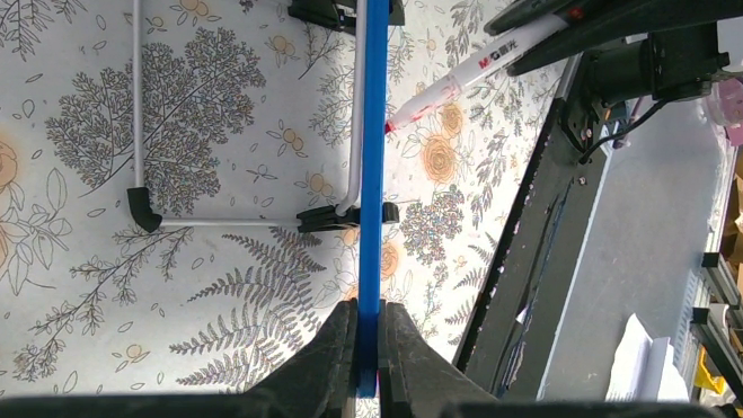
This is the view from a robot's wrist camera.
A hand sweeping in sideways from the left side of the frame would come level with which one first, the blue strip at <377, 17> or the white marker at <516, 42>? the blue strip
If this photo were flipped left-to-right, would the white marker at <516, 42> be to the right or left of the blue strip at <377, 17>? left
